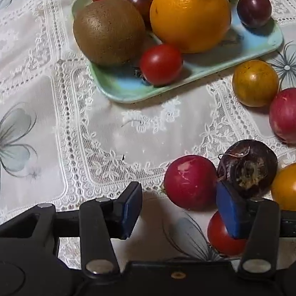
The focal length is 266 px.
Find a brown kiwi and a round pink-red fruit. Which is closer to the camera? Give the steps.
Brown kiwi: pixel (108, 31), depth ≈ 18.9 cm
Round pink-red fruit: pixel (190, 181), depth ≈ 15.8 cm
Compare the depths: 15.8 < 18.9
Closer: round pink-red fruit
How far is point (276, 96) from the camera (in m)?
0.19
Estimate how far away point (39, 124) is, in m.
0.19
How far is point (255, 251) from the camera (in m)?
0.07
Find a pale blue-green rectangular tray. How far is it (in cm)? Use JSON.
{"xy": [123, 88], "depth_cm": 21.1}
